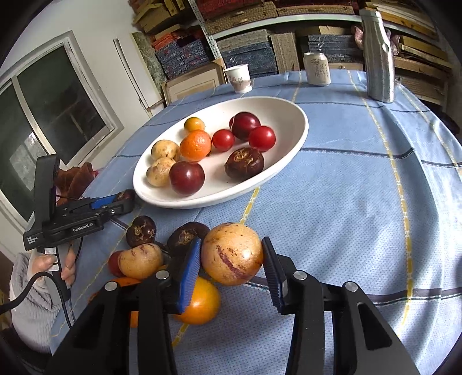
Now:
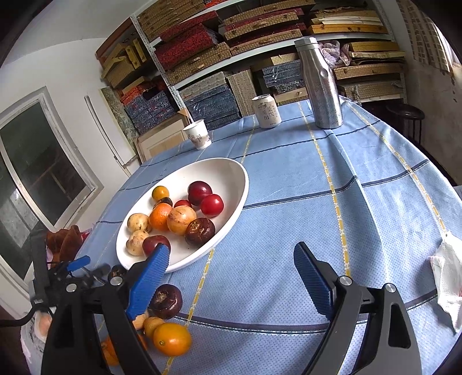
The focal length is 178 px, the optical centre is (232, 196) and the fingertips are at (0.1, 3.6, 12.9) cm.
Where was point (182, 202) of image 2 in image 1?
[223, 132]
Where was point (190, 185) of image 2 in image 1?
[235, 116]
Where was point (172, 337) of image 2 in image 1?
[196, 300]
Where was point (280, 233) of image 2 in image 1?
[340, 182]
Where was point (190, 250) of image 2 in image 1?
[229, 182]
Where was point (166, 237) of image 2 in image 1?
[201, 164]
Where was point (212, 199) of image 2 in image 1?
[264, 131]
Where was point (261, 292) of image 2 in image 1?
[319, 247]
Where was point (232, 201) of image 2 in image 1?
[286, 139]
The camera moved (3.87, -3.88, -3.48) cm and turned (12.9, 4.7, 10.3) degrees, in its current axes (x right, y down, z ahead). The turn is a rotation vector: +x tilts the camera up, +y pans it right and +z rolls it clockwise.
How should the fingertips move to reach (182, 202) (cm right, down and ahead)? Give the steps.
In image 1: (223, 132)
Lens distortion: too large to triangulate
Depth: about 27.3 cm
Right of the camera: about -7.9 cm
Down from the camera: about 1.0 cm
From the fingertips = (right, down, depth) - fingertips = (-7.9, 1.0, 27.3) - (0.1, 3.6, 12.9) = (-8.0, -2.6, 14.4) cm
Would the fingertips close on that exact spot? no
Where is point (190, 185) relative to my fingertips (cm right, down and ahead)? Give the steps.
In image 1: (235, 116)
Lens distortion: too large to triangulate
Depth: about 27.7 cm
Right of the camera = (x - centre x) * depth / focal length = (190 - 232) * 27.7 / 178 = -6.5 cm
Down from the camera = (y - centre y) * depth / focal length = (185 - 196) * 27.7 / 178 = -1.7 cm
From the fingertips = (right, down, depth) - fingertips = (-6.5, -1.7, 27.7) - (0.1, 3.6, 12.9) = (-6.6, -5.3, 14.8) cm
Would the fingertips close on that exact spot? no
